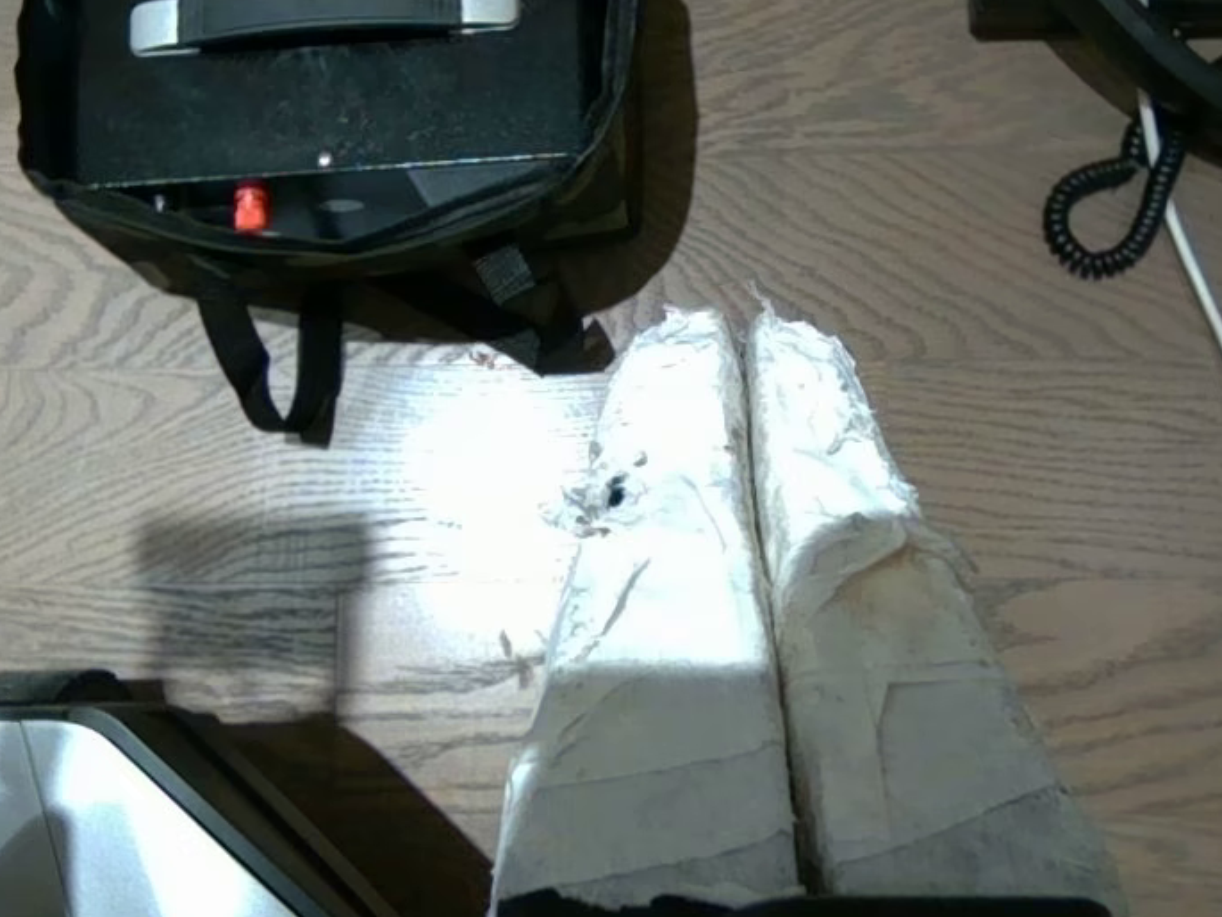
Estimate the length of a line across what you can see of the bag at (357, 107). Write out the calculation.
True span: about 30.8 cm
Opposite edges: (22, 107), (632, 107)
Apparent span = 632 - 22 = 610 px
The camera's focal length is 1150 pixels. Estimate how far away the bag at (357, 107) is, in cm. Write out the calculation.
Distance from the camera = focal length * true span / apparent span = 1150 * 30.8 / 610 = 58.1 cm
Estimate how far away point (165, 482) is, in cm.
70.5
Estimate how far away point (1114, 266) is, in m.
0.705
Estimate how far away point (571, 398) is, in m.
0.706
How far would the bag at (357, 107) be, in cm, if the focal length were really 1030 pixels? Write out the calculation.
Distance from the camera = focal length * true span / apparent span = 1030 * 30.8 / 610 = 52.0 cm
